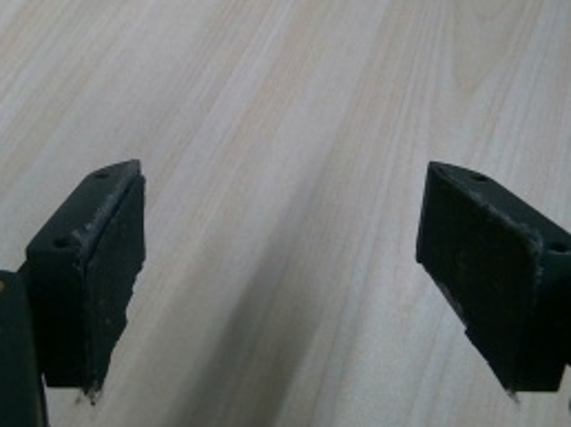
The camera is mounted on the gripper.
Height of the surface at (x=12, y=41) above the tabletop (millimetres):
0
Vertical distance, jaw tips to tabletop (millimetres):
34
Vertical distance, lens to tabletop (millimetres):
140
